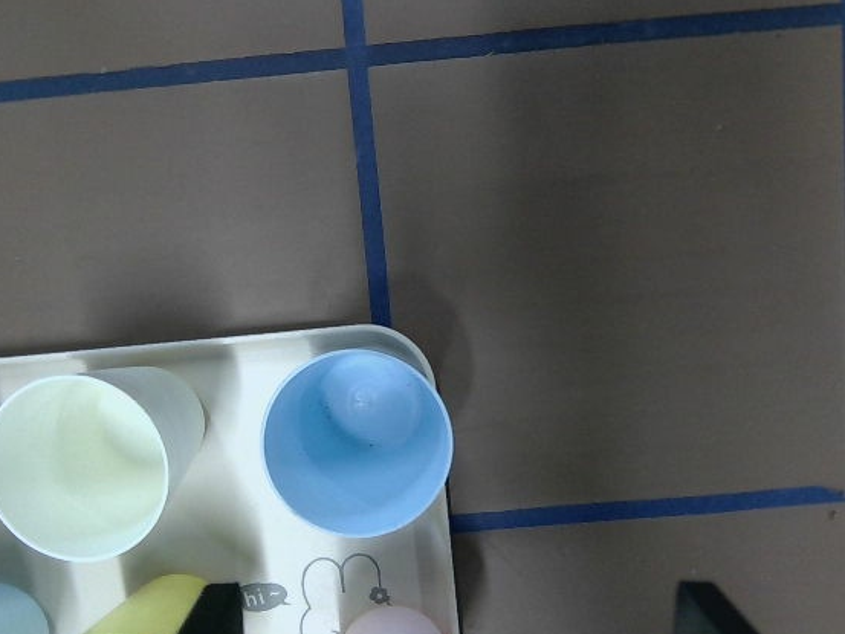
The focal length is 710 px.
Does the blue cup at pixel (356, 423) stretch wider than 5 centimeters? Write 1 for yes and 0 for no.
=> 1
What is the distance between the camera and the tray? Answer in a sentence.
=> From where the picture was taken, the tray is about 37.4 centimeters away.
